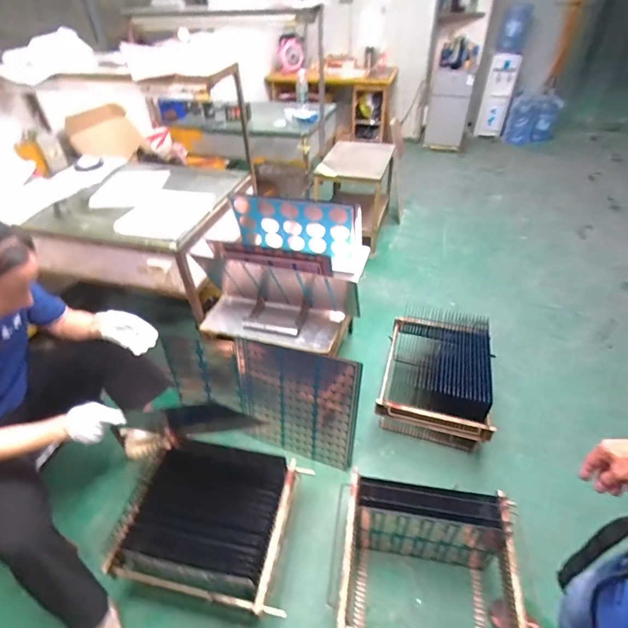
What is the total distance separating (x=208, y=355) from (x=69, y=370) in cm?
45.9

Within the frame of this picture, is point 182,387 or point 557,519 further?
point 182,387

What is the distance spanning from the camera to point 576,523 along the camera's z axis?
1339 mm

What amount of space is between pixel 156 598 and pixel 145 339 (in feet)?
2.749

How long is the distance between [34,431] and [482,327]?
1.634 m

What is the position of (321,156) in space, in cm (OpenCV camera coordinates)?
(4.8, -101.7, 244.5)

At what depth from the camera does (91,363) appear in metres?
1.209

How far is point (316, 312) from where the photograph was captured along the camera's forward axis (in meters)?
1.341

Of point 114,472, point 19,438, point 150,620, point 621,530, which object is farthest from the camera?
point 114,472

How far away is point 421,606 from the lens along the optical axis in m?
1.170

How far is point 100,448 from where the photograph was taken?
4.832 ft

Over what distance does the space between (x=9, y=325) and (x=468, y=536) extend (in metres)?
1.398

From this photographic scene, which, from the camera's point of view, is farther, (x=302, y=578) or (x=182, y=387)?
(x=182, y=387)

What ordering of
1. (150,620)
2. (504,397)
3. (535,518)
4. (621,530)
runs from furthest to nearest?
(504,397)
(535,518)
(150,620)
(621,530)

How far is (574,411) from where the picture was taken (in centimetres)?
168.0

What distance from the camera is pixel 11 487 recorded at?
97.2 cm

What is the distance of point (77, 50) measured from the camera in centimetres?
133.7

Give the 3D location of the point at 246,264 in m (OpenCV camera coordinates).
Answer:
(-0.202, -0.148, 1.137)

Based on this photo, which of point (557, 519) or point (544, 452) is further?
point (544, 452)

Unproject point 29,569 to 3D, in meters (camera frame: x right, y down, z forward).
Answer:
(-0.692, 0.621, 0.923)

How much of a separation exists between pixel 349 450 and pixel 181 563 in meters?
0.662

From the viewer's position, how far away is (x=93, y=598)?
3.315 ft

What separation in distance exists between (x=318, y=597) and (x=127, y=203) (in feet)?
5.126
